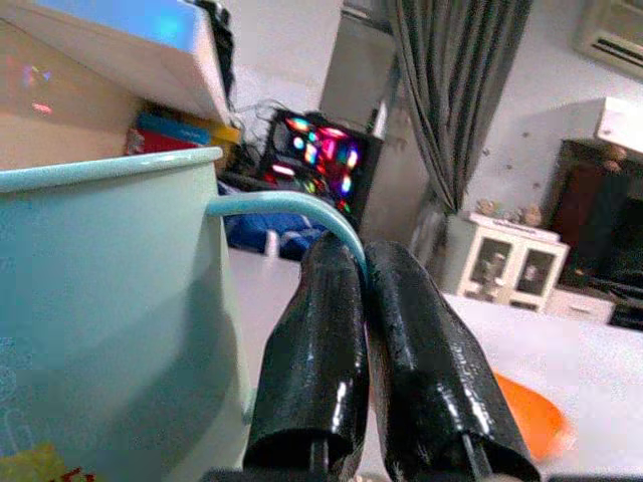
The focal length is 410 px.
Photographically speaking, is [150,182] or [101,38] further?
[101,38]

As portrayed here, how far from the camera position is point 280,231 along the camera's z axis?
34.98 inches

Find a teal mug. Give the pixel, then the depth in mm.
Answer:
[110, 311], 79 mm

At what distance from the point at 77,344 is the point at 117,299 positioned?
1.0 centimetres

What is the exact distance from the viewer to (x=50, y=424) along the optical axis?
0.244 feet

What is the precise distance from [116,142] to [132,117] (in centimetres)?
8.6

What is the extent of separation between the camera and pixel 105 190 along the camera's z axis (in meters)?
0.08

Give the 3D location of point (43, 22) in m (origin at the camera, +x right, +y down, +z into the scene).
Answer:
(-0.248, -0.191, 0.358)

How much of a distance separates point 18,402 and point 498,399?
0.270 ft

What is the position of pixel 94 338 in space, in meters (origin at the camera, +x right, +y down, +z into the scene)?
(-0.044, 0.019, 0.077)

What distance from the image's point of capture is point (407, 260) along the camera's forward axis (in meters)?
0.08

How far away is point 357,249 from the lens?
87 millimetres

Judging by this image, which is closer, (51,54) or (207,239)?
(207,239)

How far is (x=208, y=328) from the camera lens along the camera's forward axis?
3.99 inches

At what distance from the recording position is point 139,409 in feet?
0.28

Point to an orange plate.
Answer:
(527, 412)

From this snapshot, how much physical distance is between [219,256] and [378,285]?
0.157ft

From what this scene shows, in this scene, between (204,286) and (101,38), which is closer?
(204,286)

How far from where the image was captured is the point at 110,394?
80 mm
